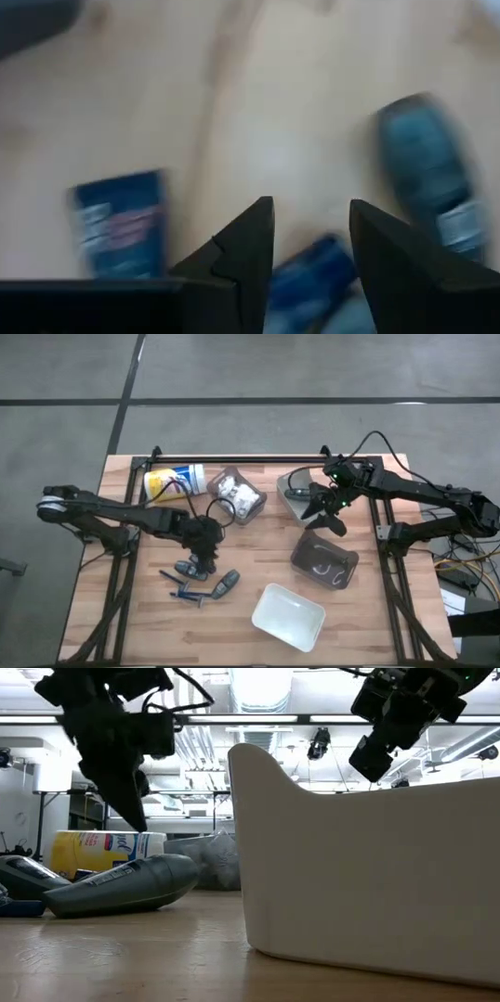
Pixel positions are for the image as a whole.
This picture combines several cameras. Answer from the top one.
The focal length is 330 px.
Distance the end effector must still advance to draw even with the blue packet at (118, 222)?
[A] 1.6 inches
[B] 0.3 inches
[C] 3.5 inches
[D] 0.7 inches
A
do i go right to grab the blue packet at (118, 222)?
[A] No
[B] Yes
A
